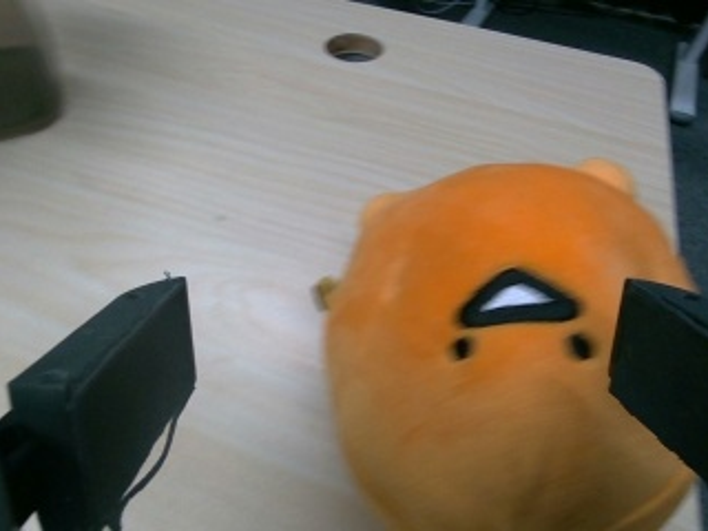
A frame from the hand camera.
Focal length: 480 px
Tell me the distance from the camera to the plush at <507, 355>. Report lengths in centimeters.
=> Approx. 10cm.
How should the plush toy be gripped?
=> Squeeze it gently around its wide body, since it is soft and can deform.
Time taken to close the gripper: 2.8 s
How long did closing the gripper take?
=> Closing the gripper took 2.8 s.
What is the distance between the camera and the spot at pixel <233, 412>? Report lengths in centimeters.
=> Approx. 21cm.
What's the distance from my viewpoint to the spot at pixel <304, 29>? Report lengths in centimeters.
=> Approx. 42cm.
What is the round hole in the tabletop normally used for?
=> Cables
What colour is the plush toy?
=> Orange
